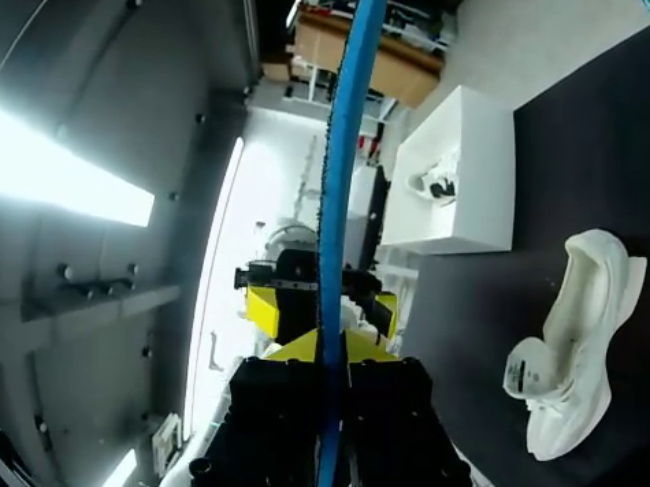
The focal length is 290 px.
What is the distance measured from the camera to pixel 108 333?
3.013 m

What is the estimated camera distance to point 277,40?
13.018 ft

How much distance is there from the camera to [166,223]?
13.880 feet

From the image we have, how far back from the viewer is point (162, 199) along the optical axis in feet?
13.002

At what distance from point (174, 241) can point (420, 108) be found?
432.2 centimetres

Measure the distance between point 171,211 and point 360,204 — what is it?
3762mm

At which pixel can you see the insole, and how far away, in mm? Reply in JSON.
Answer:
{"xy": [340, 179], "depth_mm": 80}

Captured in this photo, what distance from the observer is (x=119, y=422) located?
3.085 metres

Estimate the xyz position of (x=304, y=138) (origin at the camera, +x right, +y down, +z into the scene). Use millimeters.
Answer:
(-358, -1777, 4714)

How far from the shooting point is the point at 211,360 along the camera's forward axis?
6.672 ft

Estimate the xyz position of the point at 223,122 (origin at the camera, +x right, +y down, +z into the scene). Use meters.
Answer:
(-1.840, -2.154, 4.678)

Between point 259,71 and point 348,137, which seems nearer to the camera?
point 348,137

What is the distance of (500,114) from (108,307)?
3496 millimetres

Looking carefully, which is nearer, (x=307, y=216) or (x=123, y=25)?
(x=123, y=25)

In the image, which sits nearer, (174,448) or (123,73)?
(123,73)

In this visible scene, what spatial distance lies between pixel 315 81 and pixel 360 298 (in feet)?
15.114

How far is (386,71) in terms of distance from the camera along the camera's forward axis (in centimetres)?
293.5

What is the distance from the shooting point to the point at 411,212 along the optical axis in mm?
811
